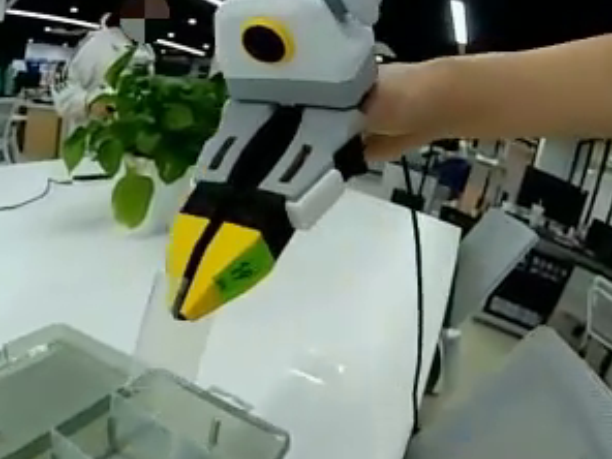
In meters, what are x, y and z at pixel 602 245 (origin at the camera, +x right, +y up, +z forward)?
(2.265, -0.001, 2.769)

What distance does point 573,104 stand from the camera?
0.27 meters

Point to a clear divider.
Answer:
(197, 329)

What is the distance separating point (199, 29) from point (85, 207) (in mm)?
5360

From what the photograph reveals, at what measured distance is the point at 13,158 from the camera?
287.9 cm

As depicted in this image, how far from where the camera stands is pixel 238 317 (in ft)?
1.68

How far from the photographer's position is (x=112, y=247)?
626mm

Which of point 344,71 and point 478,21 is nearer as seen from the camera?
point 344,71

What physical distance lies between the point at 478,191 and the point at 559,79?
5.52 meters

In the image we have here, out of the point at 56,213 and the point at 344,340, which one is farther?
the point at 56,213

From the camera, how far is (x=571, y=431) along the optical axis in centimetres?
21.1

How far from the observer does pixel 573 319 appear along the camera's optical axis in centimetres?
244.0

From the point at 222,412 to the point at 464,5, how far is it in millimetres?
4979

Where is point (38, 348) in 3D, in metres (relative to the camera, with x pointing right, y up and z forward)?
(-0.223, -0.093, 0.305)

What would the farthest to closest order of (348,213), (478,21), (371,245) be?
1. (478,21)
2. (348,213)
3. (371,245)

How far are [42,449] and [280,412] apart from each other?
0.690 ft

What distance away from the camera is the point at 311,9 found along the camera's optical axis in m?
0.19

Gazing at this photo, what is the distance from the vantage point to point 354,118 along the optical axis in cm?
22.1
